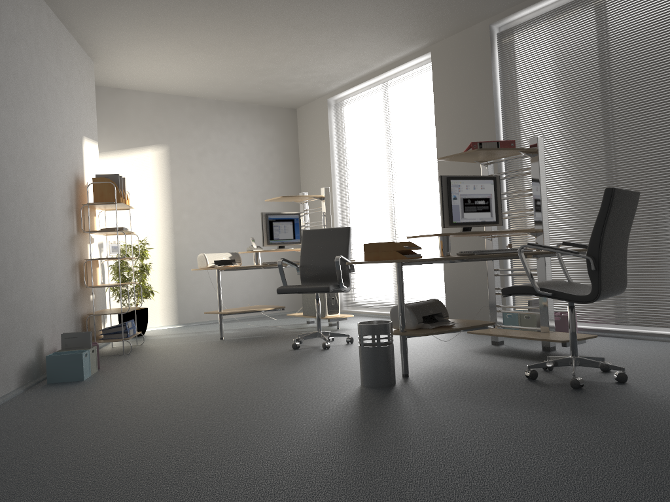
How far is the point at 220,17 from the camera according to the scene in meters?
5.23

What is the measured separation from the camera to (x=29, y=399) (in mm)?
3565

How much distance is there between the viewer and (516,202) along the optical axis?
551cm

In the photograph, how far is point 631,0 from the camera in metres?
4.55

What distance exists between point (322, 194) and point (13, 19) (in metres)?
3.40

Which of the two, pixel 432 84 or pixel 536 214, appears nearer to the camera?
pixel 536 214

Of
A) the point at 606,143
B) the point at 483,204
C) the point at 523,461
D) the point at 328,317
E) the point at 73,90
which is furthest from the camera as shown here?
the point at 328,317

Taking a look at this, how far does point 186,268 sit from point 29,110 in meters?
3.48

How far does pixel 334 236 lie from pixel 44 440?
318 centimetres

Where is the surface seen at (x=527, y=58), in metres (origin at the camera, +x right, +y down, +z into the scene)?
(1.77, -1.77, 5.34)

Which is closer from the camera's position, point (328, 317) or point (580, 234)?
point (580, 234)

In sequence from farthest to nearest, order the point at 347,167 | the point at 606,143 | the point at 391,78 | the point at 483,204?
the point at 347,167, the point at 391,78, the point at 606,143, the point at 483,204

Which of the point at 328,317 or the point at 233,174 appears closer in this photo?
the point at 328,317

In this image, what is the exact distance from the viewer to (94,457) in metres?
2.39

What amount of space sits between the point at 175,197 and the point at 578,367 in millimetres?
5437

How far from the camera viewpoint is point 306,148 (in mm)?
8375

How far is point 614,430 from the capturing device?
7.75ft

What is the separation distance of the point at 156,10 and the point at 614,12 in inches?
150

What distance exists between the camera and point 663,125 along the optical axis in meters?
4.38

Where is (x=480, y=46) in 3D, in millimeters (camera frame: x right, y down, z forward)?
(1428, -2012, 5691)

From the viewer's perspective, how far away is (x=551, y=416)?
2598 mm

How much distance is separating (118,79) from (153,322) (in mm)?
2946

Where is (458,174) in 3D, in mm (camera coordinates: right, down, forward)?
(1280, -794, 5990)
